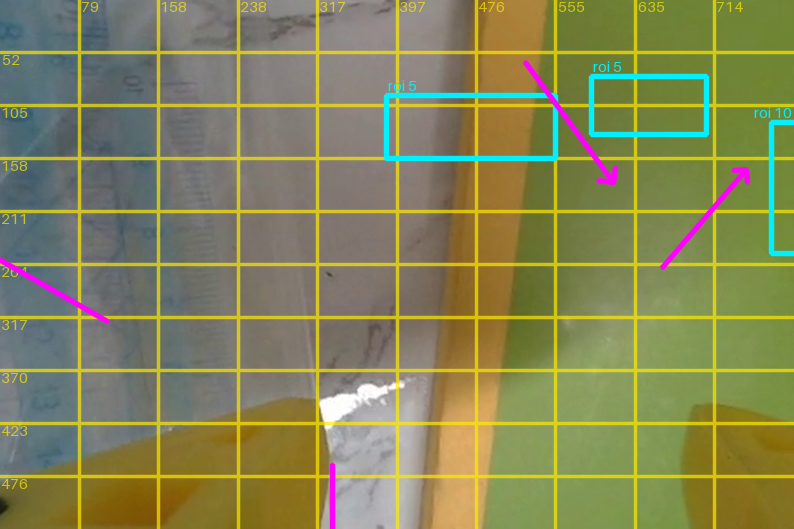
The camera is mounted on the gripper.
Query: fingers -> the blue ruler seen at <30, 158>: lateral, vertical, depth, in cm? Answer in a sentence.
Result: To land the fingertips on the blue ruler seen at <30, 158>, translate the gripper 6.4 centimeters left, 3.6 centimeters up and 1.4 centimeters forward.
